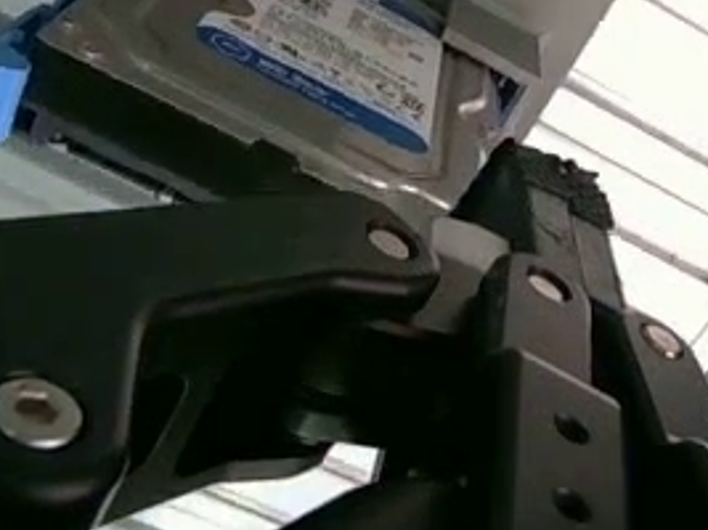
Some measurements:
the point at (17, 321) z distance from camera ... 8.2cm.
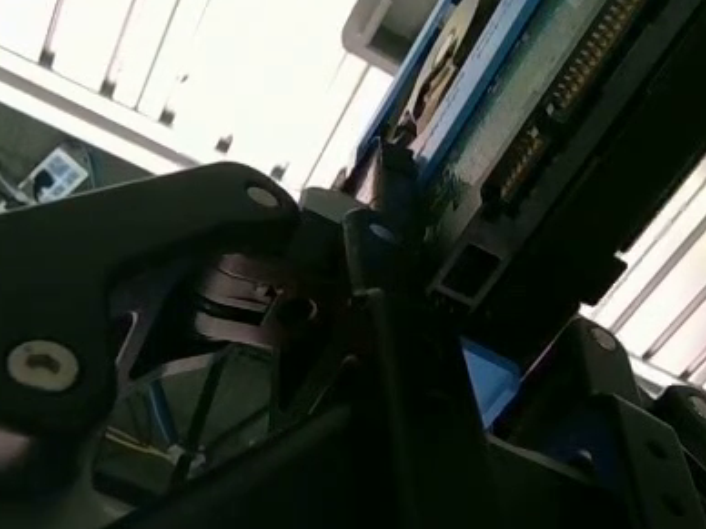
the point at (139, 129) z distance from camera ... 48.6cm.
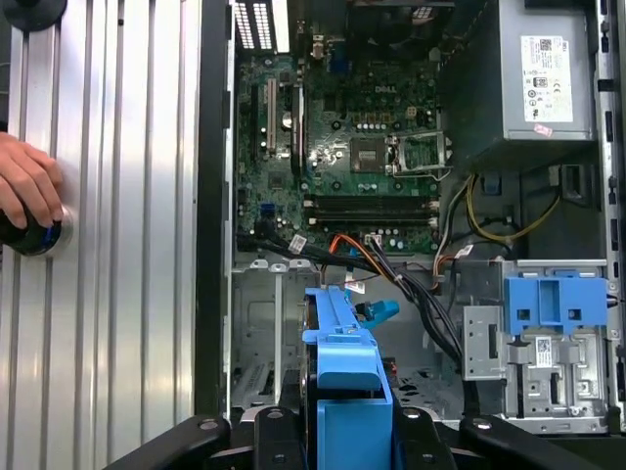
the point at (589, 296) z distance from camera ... 31.4cm.
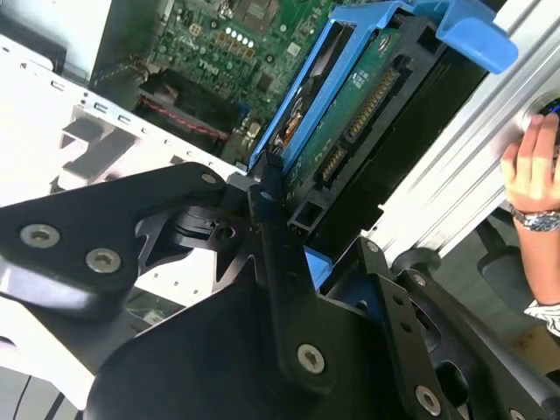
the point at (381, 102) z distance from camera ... 10.6cm.
